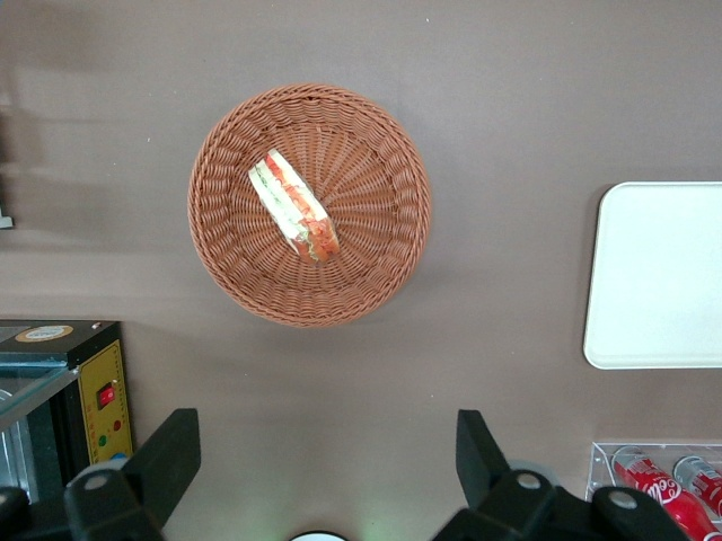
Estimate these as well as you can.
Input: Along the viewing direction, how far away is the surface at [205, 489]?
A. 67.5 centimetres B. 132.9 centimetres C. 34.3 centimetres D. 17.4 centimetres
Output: A. 67.5 centimetres
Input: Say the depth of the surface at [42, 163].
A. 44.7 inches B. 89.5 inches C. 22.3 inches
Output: C. 22.3 inches
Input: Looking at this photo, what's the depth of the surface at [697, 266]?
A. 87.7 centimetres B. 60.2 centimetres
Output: B. 60.2 centimetres
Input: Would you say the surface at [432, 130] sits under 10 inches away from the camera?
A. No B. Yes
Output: A. No
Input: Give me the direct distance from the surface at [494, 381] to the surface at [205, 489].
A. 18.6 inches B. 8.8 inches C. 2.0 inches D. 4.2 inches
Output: A. 18.6 inches
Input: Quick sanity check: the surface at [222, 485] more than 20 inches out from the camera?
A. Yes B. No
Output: A. Yes
